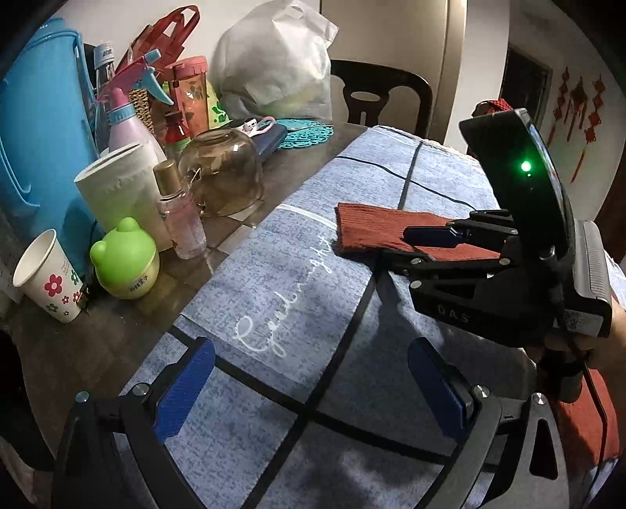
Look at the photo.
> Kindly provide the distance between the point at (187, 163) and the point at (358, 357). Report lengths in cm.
about 23.4 cm
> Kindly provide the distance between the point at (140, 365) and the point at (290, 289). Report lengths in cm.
about 12.7 cm
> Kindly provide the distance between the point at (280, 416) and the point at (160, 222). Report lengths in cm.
about 17.5 cm
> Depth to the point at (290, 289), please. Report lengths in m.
about 0.166 m
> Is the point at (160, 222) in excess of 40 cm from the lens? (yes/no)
no
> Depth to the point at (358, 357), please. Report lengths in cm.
about 13.5 cm
